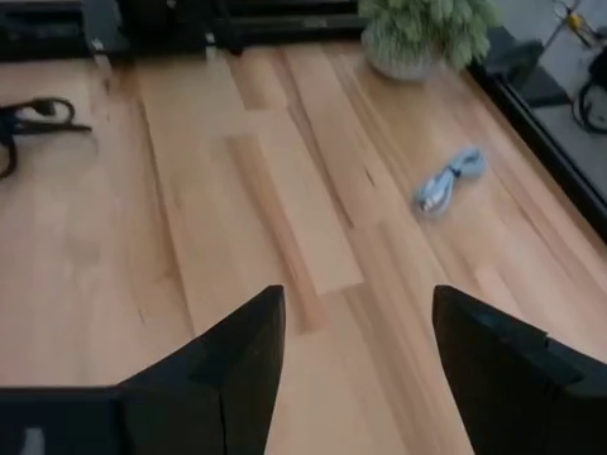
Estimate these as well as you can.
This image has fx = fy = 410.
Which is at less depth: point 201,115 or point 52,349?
point 52,349
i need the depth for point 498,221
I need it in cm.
38.1 cm
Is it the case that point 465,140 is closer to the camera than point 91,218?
nope
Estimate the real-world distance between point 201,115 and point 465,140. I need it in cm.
27.9 cm
